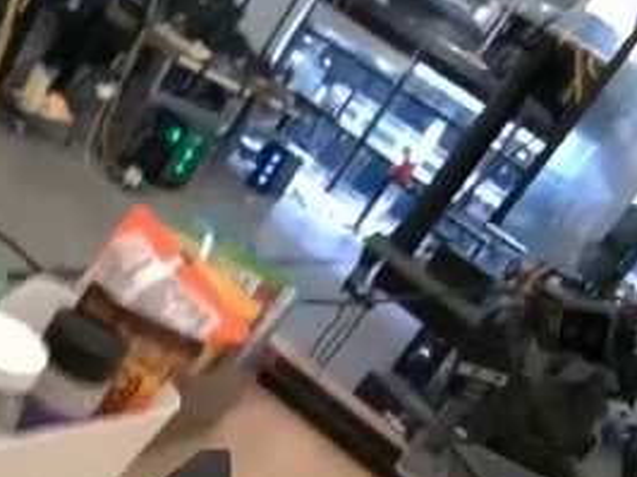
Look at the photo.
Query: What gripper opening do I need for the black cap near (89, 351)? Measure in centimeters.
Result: 4.2 cm
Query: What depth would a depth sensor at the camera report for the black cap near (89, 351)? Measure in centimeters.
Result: 39.7 cm
